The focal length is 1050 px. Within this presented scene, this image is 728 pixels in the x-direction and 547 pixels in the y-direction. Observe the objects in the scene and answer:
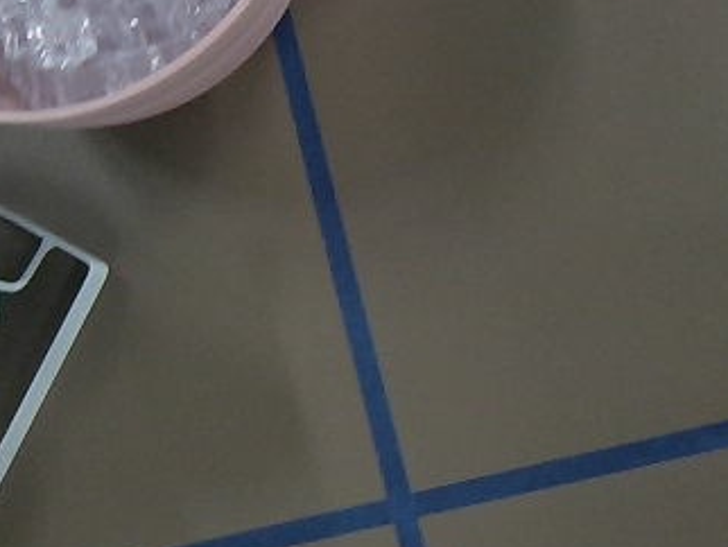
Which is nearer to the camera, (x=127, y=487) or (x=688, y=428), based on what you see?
(x=688, y=428)

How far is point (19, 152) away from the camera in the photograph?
0.484 metres

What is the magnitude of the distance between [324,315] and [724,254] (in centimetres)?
16.4

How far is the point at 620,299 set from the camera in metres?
0.413

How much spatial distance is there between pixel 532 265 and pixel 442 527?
112 millimetres

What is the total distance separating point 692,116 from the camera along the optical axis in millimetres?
411

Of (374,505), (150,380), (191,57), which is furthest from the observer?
(150,380)

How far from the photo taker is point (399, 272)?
1.431 feet

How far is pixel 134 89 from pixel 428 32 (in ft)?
0.425

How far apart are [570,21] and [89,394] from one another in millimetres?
260

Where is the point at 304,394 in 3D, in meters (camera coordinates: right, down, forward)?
(-0.025, 0.051, 0.444)

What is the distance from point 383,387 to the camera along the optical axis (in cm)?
43.6

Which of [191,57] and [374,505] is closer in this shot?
[191,57]

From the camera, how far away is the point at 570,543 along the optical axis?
413 millimetres

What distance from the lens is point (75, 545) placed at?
0.459m

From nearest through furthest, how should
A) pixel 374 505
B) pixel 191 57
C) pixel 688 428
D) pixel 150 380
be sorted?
pixel 191 57
pixel 688 428
pixel 374 505
pixel 150 380

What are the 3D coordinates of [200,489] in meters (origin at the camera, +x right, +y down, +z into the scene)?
(-0.069, 0.091, 0.449)

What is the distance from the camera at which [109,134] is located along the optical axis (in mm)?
475

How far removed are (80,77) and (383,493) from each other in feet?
0.679

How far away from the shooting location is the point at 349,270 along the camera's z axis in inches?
17.47

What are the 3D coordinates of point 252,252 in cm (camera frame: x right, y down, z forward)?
(-4.8, -0.9, 45.6)

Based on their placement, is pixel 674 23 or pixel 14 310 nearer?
pixel 674 23

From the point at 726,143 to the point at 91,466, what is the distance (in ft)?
0.977
